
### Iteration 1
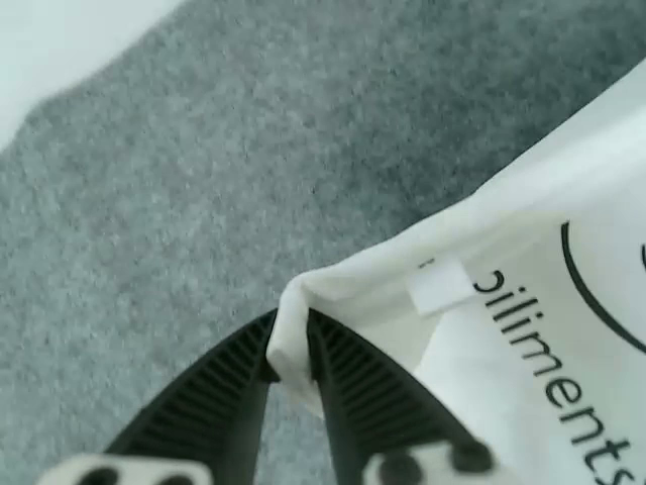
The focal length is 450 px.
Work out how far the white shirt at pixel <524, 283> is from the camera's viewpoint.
16.8 centimeters
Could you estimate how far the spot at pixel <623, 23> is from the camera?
19.2 centimeters
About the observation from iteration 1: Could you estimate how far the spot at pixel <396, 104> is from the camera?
22.0 centimeters

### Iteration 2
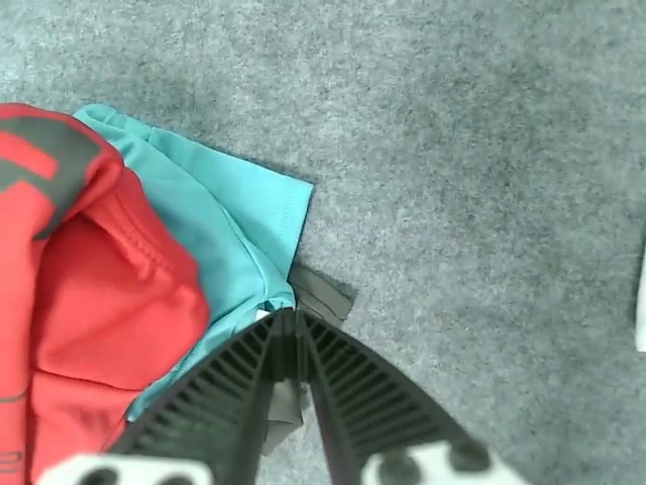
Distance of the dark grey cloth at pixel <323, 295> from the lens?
24.2 centimeters
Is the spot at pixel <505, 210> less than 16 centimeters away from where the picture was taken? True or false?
false

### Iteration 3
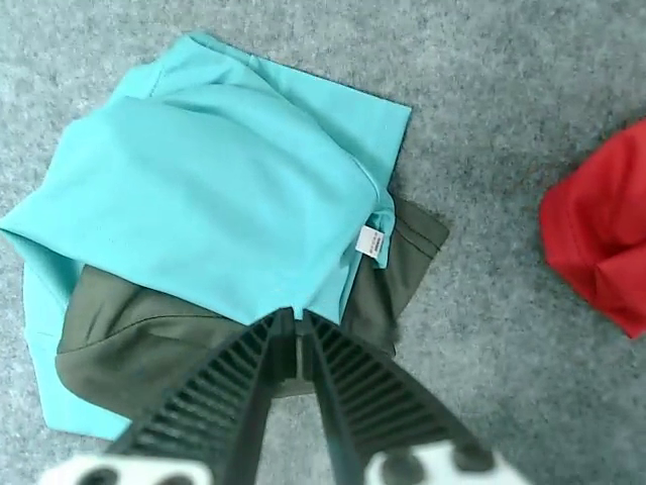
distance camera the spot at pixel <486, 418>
24.0 centimeters
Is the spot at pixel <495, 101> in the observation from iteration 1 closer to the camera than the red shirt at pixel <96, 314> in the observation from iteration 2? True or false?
false

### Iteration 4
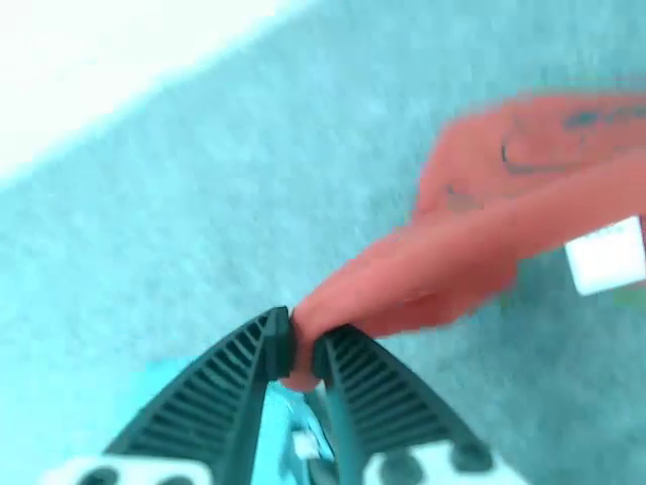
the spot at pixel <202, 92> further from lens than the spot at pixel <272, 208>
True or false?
true
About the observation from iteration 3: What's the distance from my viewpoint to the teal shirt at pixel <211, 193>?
19.7 centimeters
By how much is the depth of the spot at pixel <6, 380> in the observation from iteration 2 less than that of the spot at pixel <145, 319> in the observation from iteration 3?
3.6 centimeters

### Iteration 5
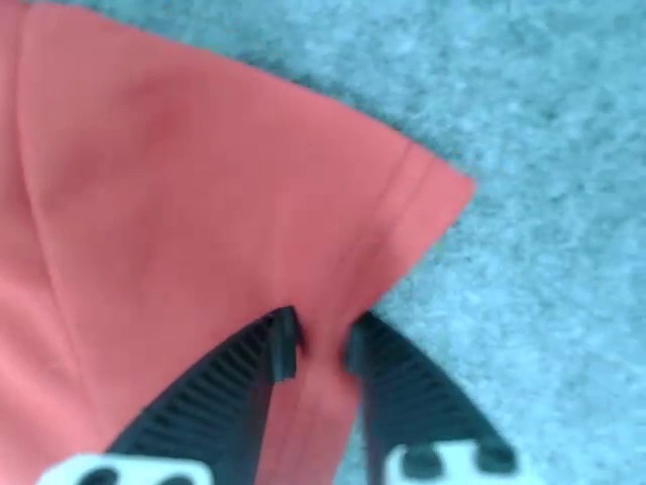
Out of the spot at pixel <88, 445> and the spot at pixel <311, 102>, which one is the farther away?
the spot at pixel <88, 445>
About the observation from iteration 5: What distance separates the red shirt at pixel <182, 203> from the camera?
13.0 centimeters
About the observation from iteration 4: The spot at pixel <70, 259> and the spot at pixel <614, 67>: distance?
46.5 centimeters
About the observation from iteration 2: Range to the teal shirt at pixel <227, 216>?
23.1 centimeters
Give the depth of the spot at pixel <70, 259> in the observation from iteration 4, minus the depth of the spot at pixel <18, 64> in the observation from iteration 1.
15.4 centimeters
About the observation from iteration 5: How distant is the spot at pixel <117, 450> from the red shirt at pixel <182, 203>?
7.0 centimeters
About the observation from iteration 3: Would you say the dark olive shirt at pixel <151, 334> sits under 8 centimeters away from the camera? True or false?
false
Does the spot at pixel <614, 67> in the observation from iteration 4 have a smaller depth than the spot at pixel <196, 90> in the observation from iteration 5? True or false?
false
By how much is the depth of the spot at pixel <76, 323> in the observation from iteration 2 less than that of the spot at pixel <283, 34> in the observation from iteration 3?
8.0 centimeters
